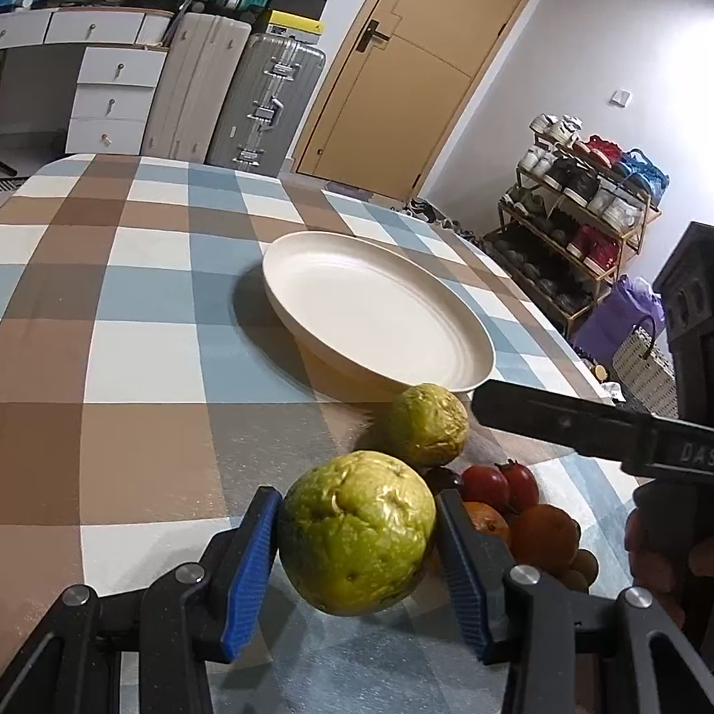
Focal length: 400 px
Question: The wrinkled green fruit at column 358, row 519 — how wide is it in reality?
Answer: 4.2 cm

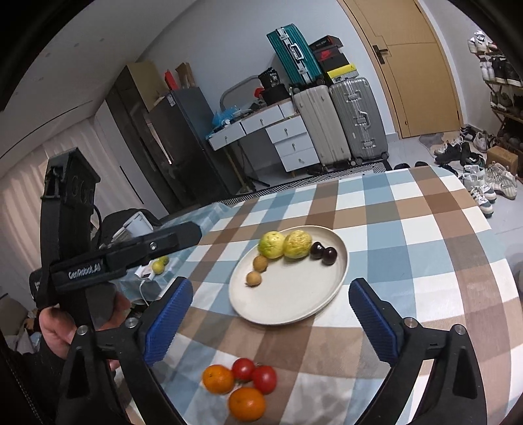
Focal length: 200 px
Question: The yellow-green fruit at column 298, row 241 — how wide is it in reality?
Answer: 4.5 cm

